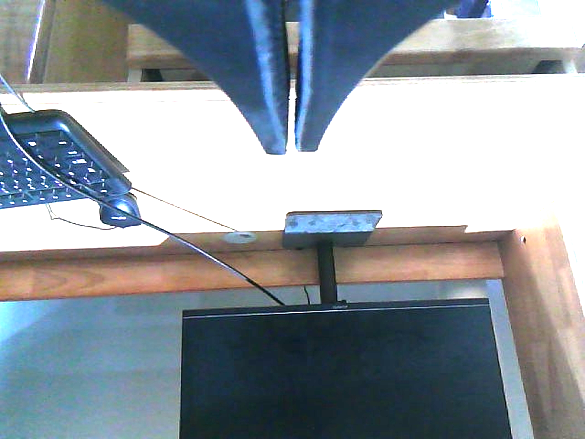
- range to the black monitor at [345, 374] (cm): 75
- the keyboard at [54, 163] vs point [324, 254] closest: keyboard at [54, 163]
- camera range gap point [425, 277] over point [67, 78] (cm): 41
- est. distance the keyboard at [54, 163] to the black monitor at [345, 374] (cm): 53
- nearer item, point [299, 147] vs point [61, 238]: point [299, 147]
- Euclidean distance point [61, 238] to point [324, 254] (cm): 49
